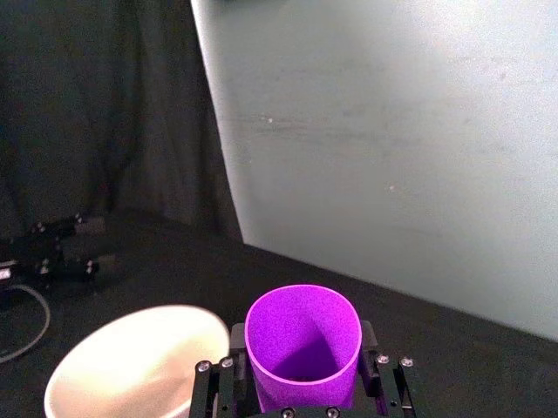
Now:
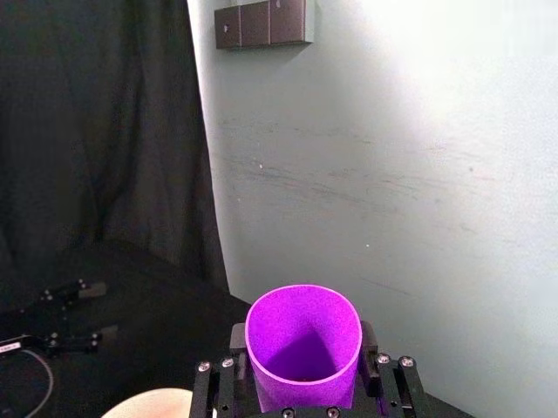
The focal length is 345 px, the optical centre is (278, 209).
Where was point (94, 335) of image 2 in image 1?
[89, 263]
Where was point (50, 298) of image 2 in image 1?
[42, 230]
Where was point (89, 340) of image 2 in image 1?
[83, 267]
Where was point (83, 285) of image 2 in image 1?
[79, 220]
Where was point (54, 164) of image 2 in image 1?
[57, 130]
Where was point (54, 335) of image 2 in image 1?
[45, 262]
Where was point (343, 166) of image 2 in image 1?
[357, 103]
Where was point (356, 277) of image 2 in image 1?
[381, 225]
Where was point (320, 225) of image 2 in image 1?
[338, 174]
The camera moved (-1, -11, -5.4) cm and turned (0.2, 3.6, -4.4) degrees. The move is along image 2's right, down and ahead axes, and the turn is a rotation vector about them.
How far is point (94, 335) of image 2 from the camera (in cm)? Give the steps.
Same point in image 1: (89, 263)
Lens distortion: small
Without the rotation = (89, 263) rotated by (-0.2, -3.6, 4.4) degrees = (56, 250)
Disparity in y = 250 - 335 = -85 px
Pixels from centre = 250 - 209 = 41 px
Depth = (focal length * move down - pixels from centre * move ahead) / disparity = (345 * (-11) - 41 * (-5.4)) / (-85) = (-3795 - (-221.4)) / (-85) = -3573.6 / (-85) = 42.0 cm
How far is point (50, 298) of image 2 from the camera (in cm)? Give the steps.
Same point in image 1: (42, 230)
Lens distortion: small
Without the rotation = (42, 230) rotated by (-0.2, -3.6, 4.4) degrees = (8, 212)
Disparity in y = 212 - 298 = -86 px
Pixels from centre = 212 - 209 = 3 px
Depth = (focal length * move down - pixels from centre * move ahead) / disparity = (345 * (-11) - 3 * (-5.4)) / (-86) = (-3795 - (-16.2)) / (-86) = -3778.8 / (-86) = 43.9 cm
